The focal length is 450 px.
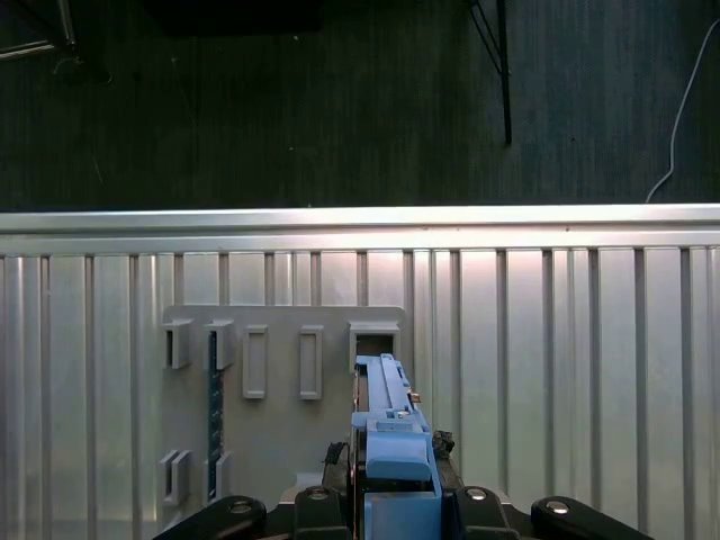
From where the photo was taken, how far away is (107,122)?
3.978 feet

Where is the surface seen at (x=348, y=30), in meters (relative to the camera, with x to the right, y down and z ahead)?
(-0.033, -0.671, 1.215)

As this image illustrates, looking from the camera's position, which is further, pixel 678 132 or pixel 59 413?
pixel 678 132

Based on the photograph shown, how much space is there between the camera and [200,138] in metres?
1.207

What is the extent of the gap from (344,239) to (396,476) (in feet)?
0.924

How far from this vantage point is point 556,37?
1219 mm

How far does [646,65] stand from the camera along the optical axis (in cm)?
121.7

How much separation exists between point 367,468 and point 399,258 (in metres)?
0.277

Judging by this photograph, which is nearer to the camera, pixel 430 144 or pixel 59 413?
pixel 59 413

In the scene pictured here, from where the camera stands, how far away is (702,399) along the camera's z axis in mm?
377

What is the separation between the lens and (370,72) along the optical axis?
121.2 centimetres

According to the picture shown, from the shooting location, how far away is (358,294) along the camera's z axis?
15.02 inches

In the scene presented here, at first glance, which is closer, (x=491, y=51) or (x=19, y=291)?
(x=19, y=291)

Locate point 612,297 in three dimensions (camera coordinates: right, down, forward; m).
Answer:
(0.217, 0.019, 0.379)

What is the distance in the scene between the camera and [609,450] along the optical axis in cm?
37.8

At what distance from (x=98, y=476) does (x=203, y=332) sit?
15.9 cm

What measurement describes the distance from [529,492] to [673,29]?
140.5 cm

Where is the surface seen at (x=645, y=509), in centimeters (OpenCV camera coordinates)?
(24.4, 20.1, 37.7)

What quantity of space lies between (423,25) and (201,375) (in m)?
1.183

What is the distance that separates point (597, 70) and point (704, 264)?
1.069m

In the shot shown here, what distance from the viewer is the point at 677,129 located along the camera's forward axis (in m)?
1.212
